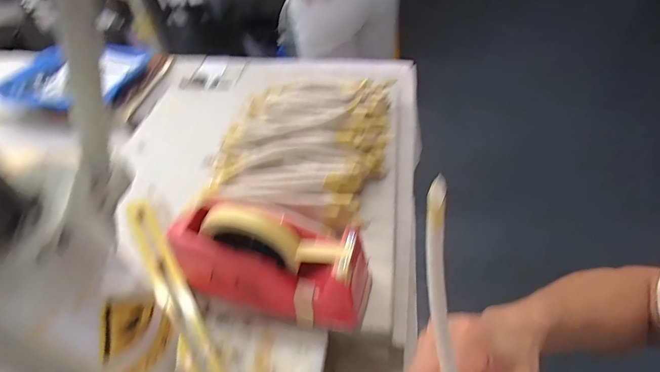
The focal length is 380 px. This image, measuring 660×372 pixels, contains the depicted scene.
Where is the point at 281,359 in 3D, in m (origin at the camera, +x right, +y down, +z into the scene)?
(-0.047, 0.169, 0.371)

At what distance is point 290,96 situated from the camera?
0.574 metres

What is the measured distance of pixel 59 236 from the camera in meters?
0.158

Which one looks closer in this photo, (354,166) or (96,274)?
(96,274)

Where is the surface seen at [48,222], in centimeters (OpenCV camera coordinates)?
(-11.8, 1.5, 15.9)

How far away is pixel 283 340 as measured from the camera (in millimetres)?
383

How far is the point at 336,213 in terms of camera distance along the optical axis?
45.3 cm

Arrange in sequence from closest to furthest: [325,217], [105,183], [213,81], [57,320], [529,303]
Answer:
[57,320] → [105,183] → [529,303] → [325,217] → [213,81]

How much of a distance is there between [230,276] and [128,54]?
0.673 m

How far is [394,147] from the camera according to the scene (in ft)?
1.774

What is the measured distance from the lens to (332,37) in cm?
102.1

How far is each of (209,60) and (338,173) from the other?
587mm

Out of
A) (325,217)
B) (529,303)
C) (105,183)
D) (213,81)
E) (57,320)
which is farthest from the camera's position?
(213,81)

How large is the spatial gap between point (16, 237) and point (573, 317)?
403 millimetres

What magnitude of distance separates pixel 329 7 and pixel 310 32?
88 mm

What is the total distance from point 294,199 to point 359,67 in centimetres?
46.8

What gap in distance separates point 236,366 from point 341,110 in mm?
329

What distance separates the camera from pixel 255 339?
1.264ft

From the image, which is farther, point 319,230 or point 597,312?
point 319,230

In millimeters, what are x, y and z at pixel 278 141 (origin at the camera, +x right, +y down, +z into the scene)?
(-68, -59, 504)

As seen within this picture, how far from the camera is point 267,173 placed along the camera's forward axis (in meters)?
0.487

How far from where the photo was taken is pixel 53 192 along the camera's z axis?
6.69 inches
